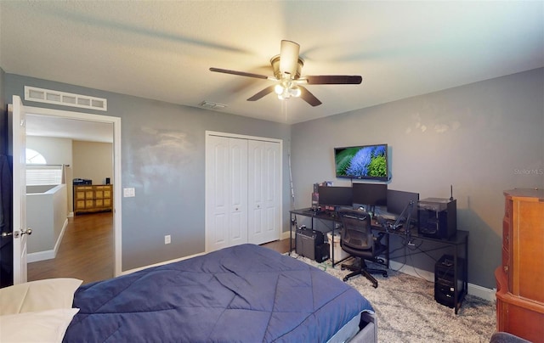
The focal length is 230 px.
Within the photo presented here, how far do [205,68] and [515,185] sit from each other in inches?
134

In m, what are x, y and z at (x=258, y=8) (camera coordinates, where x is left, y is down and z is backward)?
(0.08, -1.04, -1.43)

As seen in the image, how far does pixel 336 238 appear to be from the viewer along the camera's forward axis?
3.51 meters

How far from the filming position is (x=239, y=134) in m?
4.08

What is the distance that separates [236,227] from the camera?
407 centimetres

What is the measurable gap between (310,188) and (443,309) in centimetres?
260

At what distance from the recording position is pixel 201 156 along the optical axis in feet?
12.0

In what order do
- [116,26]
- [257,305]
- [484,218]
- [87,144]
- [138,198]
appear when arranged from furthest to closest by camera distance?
[87,144] > [138,198] > [484,218] > [116,26] > [257,305]

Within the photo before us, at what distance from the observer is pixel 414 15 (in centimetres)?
149

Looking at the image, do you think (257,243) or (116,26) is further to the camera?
(257,243)

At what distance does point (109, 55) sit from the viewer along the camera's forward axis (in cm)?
200

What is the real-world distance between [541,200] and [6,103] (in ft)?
15.4

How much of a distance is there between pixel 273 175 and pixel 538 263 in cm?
358

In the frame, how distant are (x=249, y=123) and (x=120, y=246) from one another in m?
2.76

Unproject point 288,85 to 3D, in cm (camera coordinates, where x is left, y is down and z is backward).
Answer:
(-14, -74, -192)

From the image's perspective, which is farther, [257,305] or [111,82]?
[111,82]

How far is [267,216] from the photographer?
451 centimetres

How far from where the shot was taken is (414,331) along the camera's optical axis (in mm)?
1991

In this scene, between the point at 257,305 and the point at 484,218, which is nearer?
the point at 257,305

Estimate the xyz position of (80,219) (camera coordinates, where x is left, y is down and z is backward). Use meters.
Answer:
(5.59, 1.40, -6.57)

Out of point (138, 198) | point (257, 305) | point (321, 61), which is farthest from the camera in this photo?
point (138, 198)

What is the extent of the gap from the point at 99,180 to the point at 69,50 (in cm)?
751

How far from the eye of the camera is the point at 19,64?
2.13 meters
